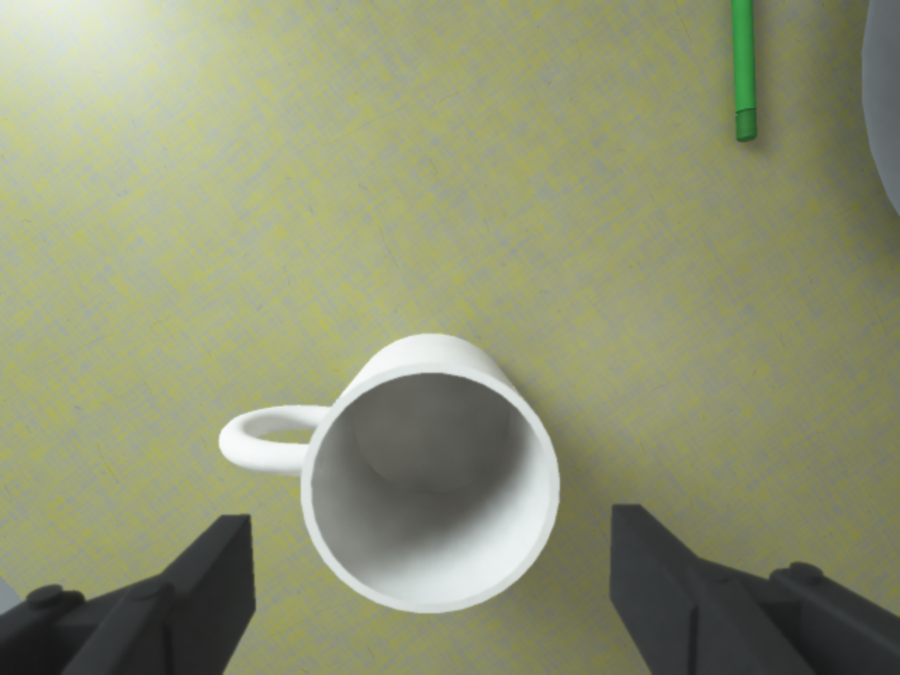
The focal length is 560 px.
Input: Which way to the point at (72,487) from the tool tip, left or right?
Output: Left
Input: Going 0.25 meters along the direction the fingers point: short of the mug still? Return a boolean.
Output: False
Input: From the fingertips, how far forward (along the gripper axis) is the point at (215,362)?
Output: 0.135 meters
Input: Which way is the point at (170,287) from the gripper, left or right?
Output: Left
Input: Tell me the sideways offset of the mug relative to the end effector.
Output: Left: 0.007 meters
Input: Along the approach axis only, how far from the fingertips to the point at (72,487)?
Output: 0.135 meters
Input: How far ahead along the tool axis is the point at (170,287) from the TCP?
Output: 0.136 meters
